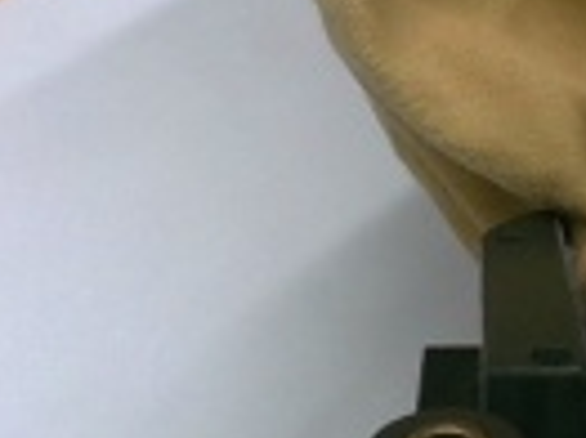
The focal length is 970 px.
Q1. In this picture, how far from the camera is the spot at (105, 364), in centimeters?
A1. 19.7

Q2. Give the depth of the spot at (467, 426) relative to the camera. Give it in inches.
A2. 2.9

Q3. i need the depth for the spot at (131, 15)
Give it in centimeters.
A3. 25.1

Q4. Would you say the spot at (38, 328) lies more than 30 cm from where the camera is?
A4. nope

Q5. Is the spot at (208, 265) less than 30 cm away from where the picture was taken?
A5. yep

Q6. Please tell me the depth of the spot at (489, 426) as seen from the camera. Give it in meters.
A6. 0.074

